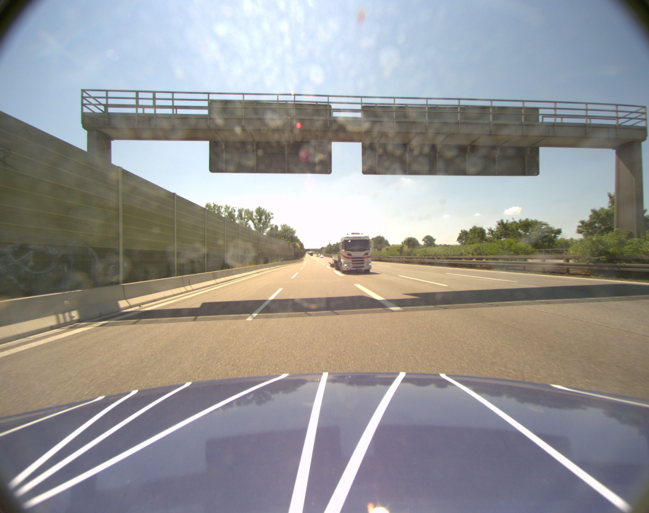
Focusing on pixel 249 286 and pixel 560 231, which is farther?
pixel 560 231

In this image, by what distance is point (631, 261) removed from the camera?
33.8ft

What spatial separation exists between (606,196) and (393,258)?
2692 centimetres

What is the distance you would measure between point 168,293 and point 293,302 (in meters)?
6.02

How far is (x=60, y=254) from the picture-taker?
7.59 m

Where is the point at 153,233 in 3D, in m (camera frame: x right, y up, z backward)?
(-9.07, 1.35, -12.02)

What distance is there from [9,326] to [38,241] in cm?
351

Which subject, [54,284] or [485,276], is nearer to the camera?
[54,284]

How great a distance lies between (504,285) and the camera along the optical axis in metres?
10.8

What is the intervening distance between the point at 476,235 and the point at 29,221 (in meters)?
60.5

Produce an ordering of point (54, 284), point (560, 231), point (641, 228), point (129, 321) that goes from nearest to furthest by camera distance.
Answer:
point (129, 321) → point (54, 284) → point (641, 228) → point (560, 231)

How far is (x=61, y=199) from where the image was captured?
762 cm

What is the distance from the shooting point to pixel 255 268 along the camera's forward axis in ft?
82.3

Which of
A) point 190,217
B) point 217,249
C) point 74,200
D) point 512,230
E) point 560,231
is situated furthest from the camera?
point 512,230

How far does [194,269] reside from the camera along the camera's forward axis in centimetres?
1586

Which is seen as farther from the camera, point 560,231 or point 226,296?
point 560,231

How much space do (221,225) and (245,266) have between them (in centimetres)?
566

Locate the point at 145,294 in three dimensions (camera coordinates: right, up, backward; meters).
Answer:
(-6.98, -1.38, -8.81)

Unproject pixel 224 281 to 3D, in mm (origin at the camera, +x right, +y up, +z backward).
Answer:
(-7191, -1577, -16237)

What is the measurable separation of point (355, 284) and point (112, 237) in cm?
1161

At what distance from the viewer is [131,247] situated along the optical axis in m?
10.6

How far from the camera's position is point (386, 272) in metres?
20.2

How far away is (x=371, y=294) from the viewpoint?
9.55 metres
